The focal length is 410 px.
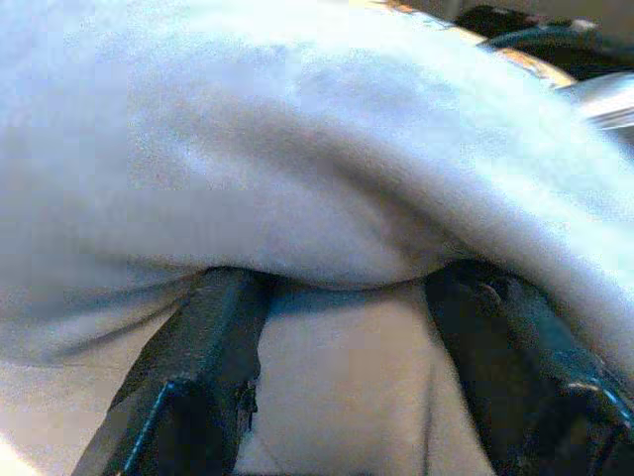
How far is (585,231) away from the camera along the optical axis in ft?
0.235

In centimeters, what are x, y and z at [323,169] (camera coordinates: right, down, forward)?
(0.0, -1.2, 6.8)

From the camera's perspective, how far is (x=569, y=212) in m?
0.073

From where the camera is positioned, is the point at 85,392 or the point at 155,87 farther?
the point at 85,392

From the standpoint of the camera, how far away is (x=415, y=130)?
0.068 metres

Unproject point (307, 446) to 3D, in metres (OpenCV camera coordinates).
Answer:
(-0.003, 0.041, 0.082)

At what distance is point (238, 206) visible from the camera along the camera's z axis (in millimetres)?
72

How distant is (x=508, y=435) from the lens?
6.5 centimetres

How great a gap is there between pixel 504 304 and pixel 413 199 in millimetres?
23

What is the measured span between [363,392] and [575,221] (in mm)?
52

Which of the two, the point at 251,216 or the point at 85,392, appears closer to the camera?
the point at 251,216

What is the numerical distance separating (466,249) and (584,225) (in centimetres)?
2.0

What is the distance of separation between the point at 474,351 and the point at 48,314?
0.288ft

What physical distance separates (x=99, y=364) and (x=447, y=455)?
7.8cm

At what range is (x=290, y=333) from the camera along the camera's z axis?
0.290 feet

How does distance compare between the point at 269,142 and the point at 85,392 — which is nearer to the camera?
the point at 269,142

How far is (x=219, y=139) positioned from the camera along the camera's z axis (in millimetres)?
69

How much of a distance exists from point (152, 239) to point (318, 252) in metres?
0.030

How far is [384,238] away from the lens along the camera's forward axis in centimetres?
7.7

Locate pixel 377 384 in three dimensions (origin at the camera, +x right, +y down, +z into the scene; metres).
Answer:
(0.012, 0.030, 0.085)

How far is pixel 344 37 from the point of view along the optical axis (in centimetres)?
7.6
